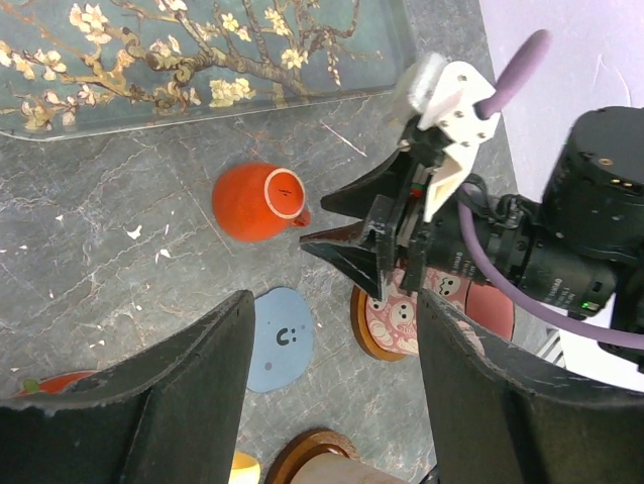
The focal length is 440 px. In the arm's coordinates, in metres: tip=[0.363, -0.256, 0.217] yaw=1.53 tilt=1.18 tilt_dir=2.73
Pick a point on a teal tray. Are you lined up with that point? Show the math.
Teal tray: pixel (57, 69)
Going straight down, the gripper lands at: (138, 305)
Offset right in the picture ≈ -0.063 m
Offset up in the picture ≈ 0.148 m
Picture right, in the arm's axes = (cos(yaw), sin(yaw)) = (cos(1.53), sin(1.53)) = (0.041, 0.999)
Picture up, in the arm's axes = (-sin(yaw), cos(yaw)) = (-0.999, 0.041)
Move = offset right × picture right + offset up × picture up = -0.063 × (0.041, 0.999) + 0.148 × (-0.999, 0.041) = (-0.150, -0.057) m
Target = tip + move = (0.363, -0.256) + (-0.150, -0.057) = (0.213, -0.313) m
Length of the move = √((-0.150)² + (-0.057)²) = 0.160 m
Lined up (within 0.02 m)? 0.160 ≥ 0.02, so no
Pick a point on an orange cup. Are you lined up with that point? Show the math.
Orange cup: pixel (258, 190)
Going straight down, the gripper lands at: (138, 305)
Offset right in the picture ≈ 0.063 m
Offset up in the picture ≈ 0.083 m
Picture right, in the arm's axes = (cos(yaw), sin(yaw)) = (cos(1.53), sin(1.53)) = (0.041, 0.999)
Picture up, in the arm's axes = (-sin(yaw), cos(yaw)) = (-0.999, 0.041)
Move = offset right × picture right + offset up × picture up = 0.063 × (0.041, 0.999) + 0.083 × (-0.999, 0.041) = (-0.080, 0.066) m
Target = tip + move = (0.363, -0.256) + (-0.080, 0.066) = (0.283, -0.190) m
Length of the move = √((-0.080)² + 0.066²) = 0.104 m
Lined up (within 0.02 m)? 0.104 ≥ 0.02, so no
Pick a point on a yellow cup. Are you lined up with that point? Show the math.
Yellow cup: pixel (244, 464)
Going straight down, the gripper lands at: (138, 305)
Offset right in the picture ≈ 0.038 m
Offset up in the picture ≈ -0.092 m
Picture right, in the arm's axes = (cos(yaw), sin(yaw)) = (cos(1.53), sin(1.53)) = (0.041, 0.999)
Picture up, in the arm's axes = (-sin(yaw), cos(yaw)) = (-0.999, 0.041)
Move = offset right × picture right + offset up × picture up = 0.038 × (0.041, 0.999) + (-0.092) × (-0.999, 0.041) = (0.093, 0.034) m
Target = tip + move = (0.363, -0.256) + (0.093, 0.034) = (0.456, -0.222) m
Length of the move = √(0.093² + 0.034²) = 0.099 m
Lined up (within 0.02 m)? 0.099 ≥ 0.02, so no
